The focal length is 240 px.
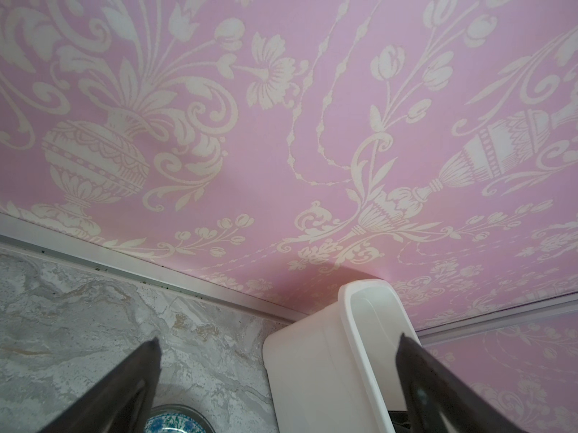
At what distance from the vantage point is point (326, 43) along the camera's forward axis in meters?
0.168

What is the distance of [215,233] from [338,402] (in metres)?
0.242

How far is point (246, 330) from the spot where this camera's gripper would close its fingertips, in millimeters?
330

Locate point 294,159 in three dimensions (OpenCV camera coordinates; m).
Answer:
(0.005, -0.052, 0.237)

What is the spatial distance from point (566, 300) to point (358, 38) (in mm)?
793

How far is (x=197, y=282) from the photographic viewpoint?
1.230 feet

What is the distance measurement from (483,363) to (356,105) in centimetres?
79.0

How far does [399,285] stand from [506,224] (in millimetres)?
197

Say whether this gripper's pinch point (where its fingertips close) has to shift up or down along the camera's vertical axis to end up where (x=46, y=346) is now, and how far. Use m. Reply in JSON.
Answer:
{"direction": "down", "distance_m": 0.063}

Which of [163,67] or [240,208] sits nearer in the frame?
[163,67]

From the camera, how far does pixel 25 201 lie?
23.8cm

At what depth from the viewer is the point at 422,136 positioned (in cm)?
23.4

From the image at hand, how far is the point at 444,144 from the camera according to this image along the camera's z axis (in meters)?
0.244

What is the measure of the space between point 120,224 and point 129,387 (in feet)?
0.838

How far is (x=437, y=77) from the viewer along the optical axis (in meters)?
0.194

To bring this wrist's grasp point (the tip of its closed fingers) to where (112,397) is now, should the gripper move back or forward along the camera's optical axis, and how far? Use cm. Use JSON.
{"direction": "back", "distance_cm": 2.7}

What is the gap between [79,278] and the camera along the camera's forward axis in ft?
0.841

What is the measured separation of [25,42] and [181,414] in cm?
33.0

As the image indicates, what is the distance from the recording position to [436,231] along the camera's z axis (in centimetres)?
35.8

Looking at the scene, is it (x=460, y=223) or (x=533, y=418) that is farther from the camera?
(x=533, y=418)

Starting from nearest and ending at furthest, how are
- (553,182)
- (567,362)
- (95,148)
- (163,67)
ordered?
(163,67) < (95,148) < (553,182) < (567,362)

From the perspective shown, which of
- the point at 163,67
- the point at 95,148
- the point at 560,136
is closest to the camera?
the point at 163,67

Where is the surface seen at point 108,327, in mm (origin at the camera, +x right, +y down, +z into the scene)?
(-197, 112, 258)

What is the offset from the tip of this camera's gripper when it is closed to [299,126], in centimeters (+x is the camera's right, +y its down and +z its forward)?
(1.4, -12.3, 11.7)

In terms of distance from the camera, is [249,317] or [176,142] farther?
[249,317]

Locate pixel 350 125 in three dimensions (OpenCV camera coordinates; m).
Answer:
(0.054, -0.076, 0.217)

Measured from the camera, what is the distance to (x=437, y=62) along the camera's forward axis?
0.186 metres
